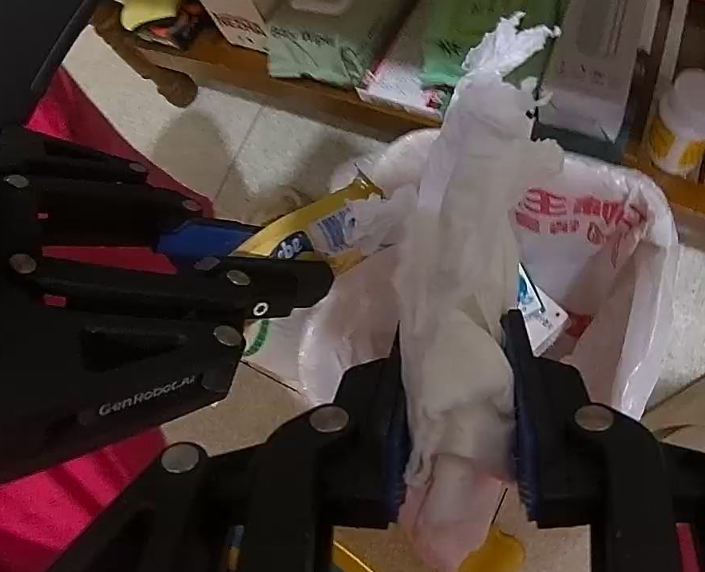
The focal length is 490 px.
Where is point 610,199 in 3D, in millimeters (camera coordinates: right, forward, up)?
(179, 305, 57)

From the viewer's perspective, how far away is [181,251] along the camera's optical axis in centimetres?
14.9

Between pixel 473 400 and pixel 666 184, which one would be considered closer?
pixel 473 400

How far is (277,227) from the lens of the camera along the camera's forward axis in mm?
164

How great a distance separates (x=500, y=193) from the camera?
0.107 meters

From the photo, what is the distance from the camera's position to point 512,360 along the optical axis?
0.098 meters

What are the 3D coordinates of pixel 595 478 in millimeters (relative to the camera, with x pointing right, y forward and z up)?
(36, 67, -32)

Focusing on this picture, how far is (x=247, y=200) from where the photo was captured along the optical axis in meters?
0.649

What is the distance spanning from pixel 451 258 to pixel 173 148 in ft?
2.368

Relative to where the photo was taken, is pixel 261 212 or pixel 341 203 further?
pixel 261 212

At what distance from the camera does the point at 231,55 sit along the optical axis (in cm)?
49.2

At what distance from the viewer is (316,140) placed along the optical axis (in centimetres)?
63.3

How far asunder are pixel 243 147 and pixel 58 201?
22.81 inches

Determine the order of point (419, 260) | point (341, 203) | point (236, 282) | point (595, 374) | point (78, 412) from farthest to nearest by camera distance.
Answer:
point (595, 374)
point (341, 203)
point (236, 282)
point (419, 260)
point (78, 412)

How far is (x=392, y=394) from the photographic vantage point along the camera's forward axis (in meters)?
0.095

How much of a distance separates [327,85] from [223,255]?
0.325m

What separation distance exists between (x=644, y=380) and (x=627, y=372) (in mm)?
13

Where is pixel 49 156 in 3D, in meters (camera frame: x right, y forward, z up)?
(-0.105, 0.139, 0.037)

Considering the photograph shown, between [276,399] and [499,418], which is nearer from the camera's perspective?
[499,418]

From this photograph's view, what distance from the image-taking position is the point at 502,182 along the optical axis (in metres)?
0.108

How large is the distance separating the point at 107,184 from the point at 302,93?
1.152ft

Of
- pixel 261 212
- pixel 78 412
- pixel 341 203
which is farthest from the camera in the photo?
pixel 261 212

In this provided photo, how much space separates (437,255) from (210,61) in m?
0.504
